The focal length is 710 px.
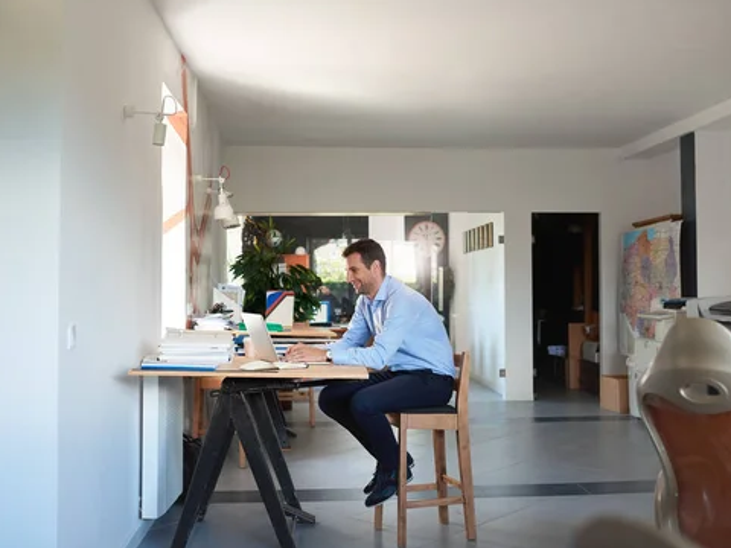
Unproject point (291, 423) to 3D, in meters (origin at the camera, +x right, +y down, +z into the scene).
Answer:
(-0.66, 1.34, 6.30)

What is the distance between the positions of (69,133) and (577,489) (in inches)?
131

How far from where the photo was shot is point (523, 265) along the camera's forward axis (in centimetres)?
751

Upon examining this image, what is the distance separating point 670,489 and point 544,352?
8.49m

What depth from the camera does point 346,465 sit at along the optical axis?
4735mm

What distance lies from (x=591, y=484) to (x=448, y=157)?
417cm

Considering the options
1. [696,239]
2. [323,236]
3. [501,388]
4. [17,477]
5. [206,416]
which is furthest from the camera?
[323,236]

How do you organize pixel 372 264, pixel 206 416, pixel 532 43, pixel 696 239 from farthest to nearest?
pixel 696 239, pixel 206 416, pixel 532 43, pixel 372 264

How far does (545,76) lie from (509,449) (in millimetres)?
2702

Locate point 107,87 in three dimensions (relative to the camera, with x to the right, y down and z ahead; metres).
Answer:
(-1.01, -0.73, 2.74)

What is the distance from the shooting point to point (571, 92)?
543 centimetres

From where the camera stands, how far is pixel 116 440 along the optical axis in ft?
9.56

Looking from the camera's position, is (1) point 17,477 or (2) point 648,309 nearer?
(1) point 17,477

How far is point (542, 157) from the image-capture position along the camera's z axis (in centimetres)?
757

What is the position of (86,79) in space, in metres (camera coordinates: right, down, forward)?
(-0.98, -0.68, 2.46)

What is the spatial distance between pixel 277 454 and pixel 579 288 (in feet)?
22.6

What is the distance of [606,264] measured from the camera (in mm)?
7524

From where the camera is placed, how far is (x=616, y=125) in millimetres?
6543

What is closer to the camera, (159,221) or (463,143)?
(159,221)

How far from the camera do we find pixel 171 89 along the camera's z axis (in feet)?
13.7

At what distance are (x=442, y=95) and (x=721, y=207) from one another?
2.81 metres

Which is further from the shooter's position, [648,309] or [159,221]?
[648,309]

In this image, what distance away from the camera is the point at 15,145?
2.17 metres
